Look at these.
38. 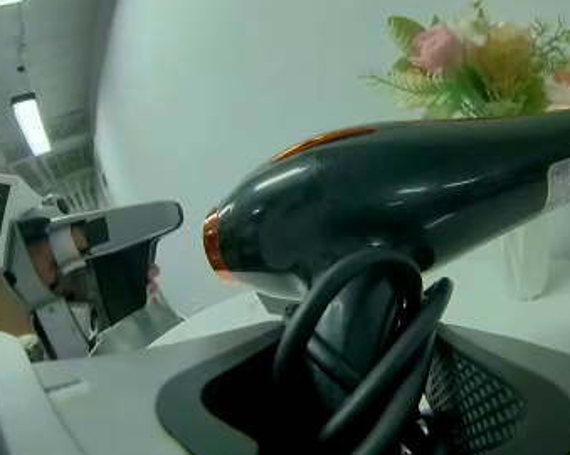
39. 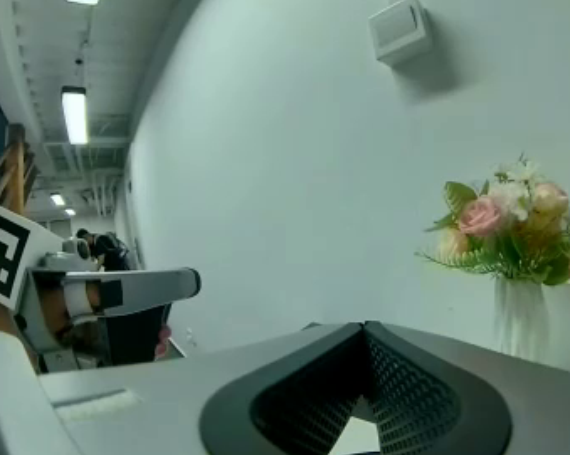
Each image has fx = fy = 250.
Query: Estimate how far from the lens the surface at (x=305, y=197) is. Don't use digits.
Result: fifty-six centimetres
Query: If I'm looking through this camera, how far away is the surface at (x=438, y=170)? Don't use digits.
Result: thirty-one centimetres
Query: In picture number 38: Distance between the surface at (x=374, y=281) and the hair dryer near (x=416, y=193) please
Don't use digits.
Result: four centimetres
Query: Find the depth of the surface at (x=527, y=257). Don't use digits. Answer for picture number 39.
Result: sixteen centimetres
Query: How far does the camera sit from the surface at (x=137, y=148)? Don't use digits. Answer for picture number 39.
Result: two hundred fifty centimetres
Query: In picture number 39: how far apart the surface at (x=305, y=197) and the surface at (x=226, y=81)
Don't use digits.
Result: fifty-five centimetres
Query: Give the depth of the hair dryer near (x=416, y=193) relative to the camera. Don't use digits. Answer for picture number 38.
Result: nine centimetres
